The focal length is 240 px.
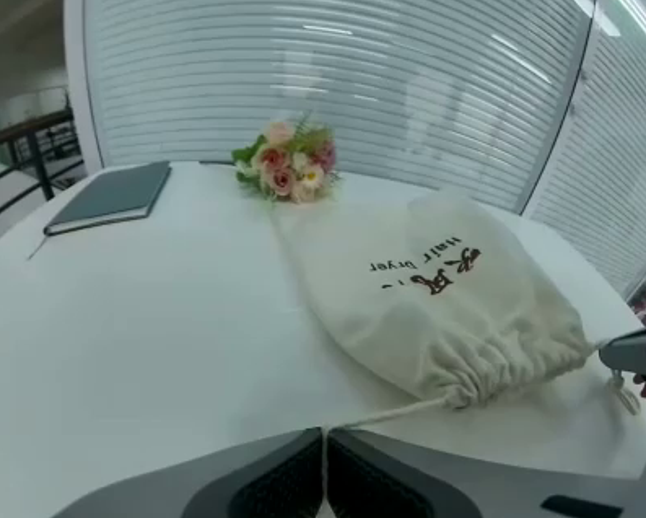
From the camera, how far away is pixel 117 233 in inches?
9.40

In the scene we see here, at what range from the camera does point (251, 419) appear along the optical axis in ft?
0.360

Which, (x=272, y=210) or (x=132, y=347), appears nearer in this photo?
(x=132, y=347)

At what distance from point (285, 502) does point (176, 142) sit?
629 millimetres

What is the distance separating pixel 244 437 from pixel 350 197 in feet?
1.187

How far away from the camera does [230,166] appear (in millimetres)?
465

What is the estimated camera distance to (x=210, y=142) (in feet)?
1.626

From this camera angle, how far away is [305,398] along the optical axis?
4.91 inches

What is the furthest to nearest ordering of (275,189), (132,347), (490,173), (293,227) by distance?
(490,173) > (275,189) > (293,227) > (132,347)

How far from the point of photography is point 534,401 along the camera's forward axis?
134 millimetres

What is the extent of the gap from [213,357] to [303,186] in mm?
246

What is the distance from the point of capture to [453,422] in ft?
0.395

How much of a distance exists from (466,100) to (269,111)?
0.415 m

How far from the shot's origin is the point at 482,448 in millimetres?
113

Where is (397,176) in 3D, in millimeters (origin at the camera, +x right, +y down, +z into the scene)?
(171, -194, 559)

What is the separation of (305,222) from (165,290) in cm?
17.4

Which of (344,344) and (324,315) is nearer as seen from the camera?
(344,344)

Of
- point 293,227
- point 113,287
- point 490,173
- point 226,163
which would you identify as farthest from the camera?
point 490,173

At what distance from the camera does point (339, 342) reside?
0.156 meters

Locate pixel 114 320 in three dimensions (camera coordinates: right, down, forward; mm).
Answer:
(-156, 39, 146)

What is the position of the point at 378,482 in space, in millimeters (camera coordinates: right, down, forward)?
(18, 70, 57)

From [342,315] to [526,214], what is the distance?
710 mm

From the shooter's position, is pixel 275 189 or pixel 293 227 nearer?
pixel 293 227
